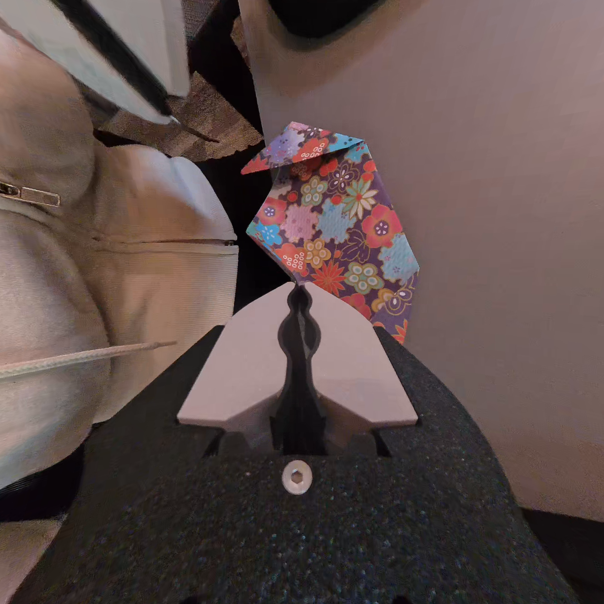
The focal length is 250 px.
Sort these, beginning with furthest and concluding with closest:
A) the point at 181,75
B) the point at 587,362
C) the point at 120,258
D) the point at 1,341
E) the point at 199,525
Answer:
1. the point at 120,258
2. the point at 1,341
3. the point at 587,362
4. the point at 181,75
5. the point at 199,525

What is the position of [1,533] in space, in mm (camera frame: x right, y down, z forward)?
(-194, 149, 163)

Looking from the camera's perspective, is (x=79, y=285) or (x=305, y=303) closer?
(x=305, y=303)

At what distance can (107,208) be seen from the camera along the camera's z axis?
186 mm

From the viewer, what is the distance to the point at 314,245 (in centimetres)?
14.6

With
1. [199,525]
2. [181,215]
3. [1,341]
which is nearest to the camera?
[199,525]

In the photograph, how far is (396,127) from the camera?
121 millimetres

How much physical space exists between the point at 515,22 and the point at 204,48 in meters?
0.29

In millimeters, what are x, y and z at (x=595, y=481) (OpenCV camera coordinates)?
(107, 65, 93)

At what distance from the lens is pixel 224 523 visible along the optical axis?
4.4 centimetres

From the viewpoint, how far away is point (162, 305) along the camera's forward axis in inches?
8.01

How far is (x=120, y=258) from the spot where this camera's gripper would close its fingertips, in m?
0.14

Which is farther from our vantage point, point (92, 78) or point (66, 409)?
point (66, 409)

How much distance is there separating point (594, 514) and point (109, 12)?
0.21 meters

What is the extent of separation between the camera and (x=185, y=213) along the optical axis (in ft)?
0.70

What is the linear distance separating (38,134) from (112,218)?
0.06m

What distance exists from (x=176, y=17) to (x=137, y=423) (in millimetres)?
101

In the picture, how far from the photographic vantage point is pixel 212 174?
0.27m

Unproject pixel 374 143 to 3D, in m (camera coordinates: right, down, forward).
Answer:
(0.036, -0.079, 0.126)

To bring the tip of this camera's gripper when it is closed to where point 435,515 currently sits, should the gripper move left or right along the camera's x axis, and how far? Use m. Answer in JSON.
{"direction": "right", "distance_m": 0.025}

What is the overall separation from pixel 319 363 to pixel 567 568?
0.11 metres

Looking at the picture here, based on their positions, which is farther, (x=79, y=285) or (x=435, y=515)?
(x=79, y=285)

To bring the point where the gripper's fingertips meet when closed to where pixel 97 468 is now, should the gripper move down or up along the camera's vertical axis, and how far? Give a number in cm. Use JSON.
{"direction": "down", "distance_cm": 4.4}

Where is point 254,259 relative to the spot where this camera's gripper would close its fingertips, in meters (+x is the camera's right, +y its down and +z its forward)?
(-0.044, -0.033, 0.098)

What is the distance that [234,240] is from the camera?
23.1 cm

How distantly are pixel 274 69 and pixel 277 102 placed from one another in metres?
0.02

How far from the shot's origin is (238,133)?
3.580 ft
